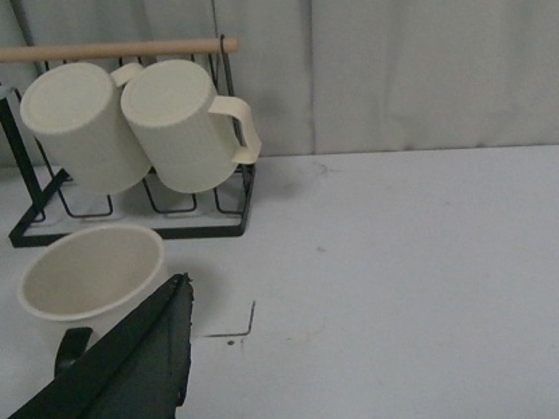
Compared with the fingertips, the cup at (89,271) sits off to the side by 0.20 m left.
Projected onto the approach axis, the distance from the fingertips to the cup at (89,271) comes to 0.23 m.
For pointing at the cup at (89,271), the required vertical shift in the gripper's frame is down.
